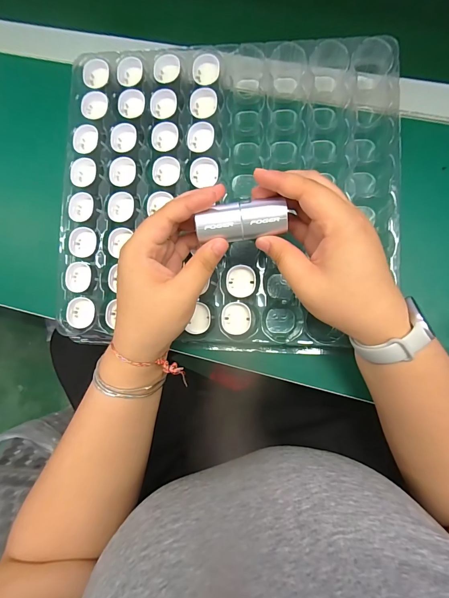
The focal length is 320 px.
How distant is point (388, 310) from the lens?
0.718ft

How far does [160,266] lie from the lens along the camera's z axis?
0.24 metres

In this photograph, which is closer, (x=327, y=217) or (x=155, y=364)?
(x=327, y=217)

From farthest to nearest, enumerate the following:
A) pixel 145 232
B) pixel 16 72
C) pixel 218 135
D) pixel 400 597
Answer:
pixel 16 72, pixel 218 135, pixel 145 232, pixel 400 597

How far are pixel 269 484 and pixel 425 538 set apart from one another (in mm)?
94

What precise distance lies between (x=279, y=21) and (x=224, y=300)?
156.6 centimetres

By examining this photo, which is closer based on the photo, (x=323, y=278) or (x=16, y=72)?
(x=323, y=278)

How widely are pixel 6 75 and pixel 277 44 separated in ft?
1.15

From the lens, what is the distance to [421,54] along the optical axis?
3.843 ft

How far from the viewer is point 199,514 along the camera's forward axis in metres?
0.22

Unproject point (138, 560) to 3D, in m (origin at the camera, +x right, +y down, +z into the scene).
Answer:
(-0.055, 0.168, 0.205)

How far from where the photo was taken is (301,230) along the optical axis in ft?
0.87

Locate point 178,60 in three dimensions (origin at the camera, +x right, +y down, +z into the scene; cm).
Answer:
(-4.6, -24.2, 32.5)

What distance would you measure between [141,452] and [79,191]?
0.26 metres

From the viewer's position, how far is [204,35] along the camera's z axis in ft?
4.45

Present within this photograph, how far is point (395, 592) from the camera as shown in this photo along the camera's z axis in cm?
15.9

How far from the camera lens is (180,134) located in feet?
1.05

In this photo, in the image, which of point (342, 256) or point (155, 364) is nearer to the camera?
point (342, 256)

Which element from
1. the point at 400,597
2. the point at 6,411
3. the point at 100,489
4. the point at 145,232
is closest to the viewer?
the point at 400,597

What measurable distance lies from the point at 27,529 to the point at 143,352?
0.18 metres

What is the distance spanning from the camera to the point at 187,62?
1.065 ft

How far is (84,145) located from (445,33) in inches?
54.93

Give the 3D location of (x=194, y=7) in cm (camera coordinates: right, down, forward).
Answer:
(-12.2, -119.0, 130.5)
